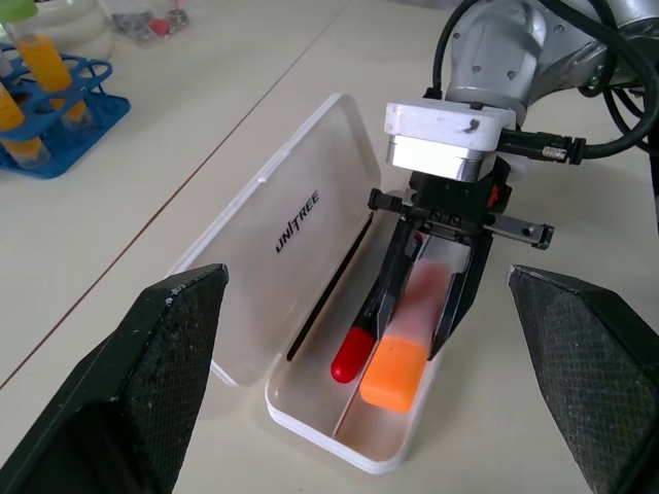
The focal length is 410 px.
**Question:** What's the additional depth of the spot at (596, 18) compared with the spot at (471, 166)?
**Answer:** 3.4 cm

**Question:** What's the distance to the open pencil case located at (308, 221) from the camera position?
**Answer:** 26.5 cm

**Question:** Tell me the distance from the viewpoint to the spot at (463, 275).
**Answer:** 22.3 cm

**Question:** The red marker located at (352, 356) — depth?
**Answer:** 23.9 cm

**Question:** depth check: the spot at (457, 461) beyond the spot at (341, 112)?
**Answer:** nope

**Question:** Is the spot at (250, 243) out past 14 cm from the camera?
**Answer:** yep

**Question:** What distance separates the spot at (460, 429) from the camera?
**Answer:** 22.8 cm

